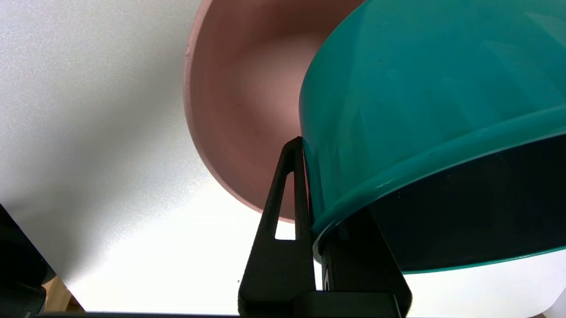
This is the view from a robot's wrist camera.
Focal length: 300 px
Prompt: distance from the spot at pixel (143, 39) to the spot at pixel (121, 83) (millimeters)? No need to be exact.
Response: roughly 31 mm

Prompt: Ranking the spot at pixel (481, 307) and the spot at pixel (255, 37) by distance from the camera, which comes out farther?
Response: the spot at pixel (481, 307)

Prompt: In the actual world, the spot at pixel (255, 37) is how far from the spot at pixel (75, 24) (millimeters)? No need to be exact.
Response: roughly 100 mm

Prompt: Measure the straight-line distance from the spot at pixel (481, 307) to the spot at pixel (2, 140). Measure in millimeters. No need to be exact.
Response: roughly 575 mm

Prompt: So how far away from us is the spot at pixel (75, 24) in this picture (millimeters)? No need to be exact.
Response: roughly 163 mm

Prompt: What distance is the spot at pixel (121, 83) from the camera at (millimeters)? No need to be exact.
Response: roughly 183 mm

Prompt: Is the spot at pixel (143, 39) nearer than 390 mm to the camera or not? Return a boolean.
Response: true

